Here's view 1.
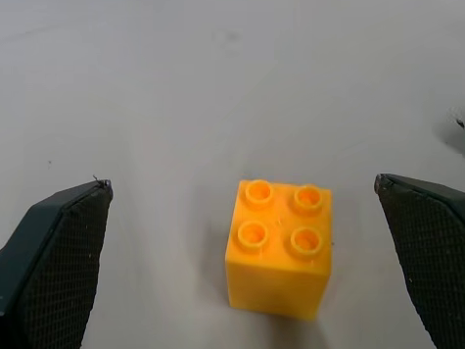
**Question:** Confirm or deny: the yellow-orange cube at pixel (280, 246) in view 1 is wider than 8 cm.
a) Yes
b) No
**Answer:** b

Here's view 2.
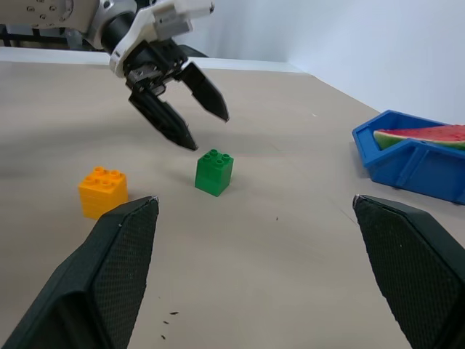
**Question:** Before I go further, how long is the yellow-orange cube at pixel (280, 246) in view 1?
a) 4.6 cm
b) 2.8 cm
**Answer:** a

